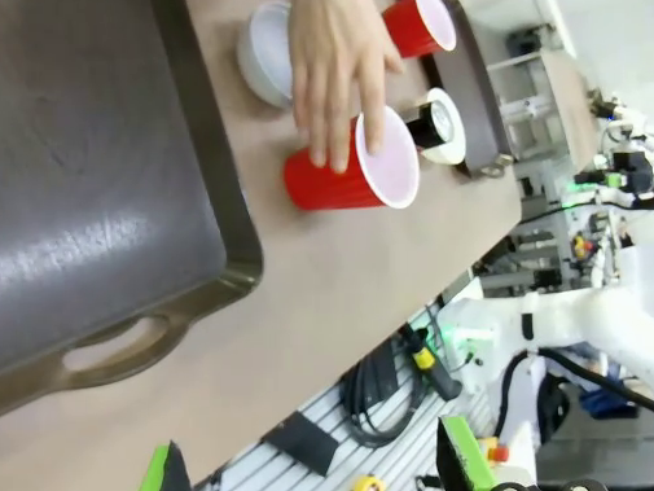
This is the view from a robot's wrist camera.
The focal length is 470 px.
| larger camera distance the point at 91,327 or the point at 525,207 | The point at 525,207 |
| depth margin the point at 259,452 over the point at 219,333 | 18.3 centimeters |
| the point at 586,200 distance from viewpoint | 220.5 centimeters |
| the point at 52,218 distance from lens | 27.8 centimeters |
| the point at 100,347 depth estimate | 29.1 centimeters |
